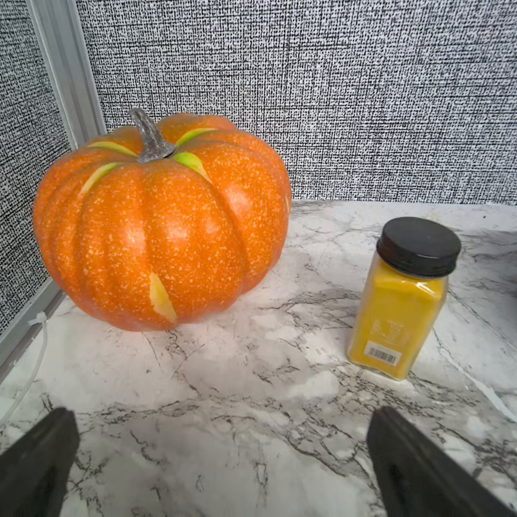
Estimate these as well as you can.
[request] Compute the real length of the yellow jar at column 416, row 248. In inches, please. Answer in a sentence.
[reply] I make the yellow jar at column 416, row 248 about 4.2 inches.
